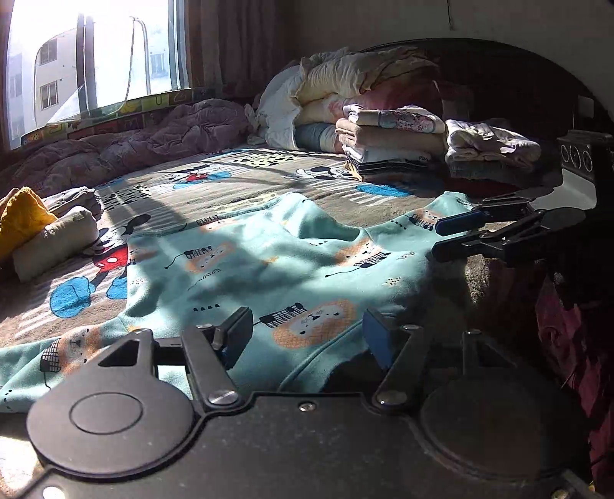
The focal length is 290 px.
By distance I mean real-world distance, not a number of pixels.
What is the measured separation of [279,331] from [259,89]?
6.664 feet

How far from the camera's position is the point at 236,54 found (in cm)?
162.9

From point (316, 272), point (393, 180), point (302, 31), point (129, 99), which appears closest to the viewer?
point (316, 272)

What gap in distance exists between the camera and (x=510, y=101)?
839mm

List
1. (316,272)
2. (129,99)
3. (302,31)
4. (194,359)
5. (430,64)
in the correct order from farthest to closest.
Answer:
(302,31) → (129,99) → (430,64) → (316,272) → (194,359)

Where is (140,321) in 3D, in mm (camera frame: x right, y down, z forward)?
(-161, 72, 233)

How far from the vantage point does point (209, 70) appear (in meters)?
1.608

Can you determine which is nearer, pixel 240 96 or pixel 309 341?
pixel 309 341

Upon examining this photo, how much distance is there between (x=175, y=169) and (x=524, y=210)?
118.8 cm

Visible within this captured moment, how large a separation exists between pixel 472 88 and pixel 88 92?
2.122 meters

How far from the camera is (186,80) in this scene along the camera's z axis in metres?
1.573

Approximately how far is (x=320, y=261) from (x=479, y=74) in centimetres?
120.3

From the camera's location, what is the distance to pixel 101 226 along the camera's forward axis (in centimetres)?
53.5

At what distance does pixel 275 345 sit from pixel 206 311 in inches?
3.41

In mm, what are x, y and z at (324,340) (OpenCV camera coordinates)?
(11, 70, 204)

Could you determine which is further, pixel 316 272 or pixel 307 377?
pixel 316 272

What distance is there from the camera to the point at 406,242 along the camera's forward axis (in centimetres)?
36.8

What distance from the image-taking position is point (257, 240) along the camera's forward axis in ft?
1.264

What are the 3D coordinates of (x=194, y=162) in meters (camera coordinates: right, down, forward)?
(-0.518, -0.381, 1.183)

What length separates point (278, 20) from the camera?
1655 mm

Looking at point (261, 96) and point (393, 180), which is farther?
point (261, 96)

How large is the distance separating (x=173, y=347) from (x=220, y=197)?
1.873ft

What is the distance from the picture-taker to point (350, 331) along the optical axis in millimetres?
205
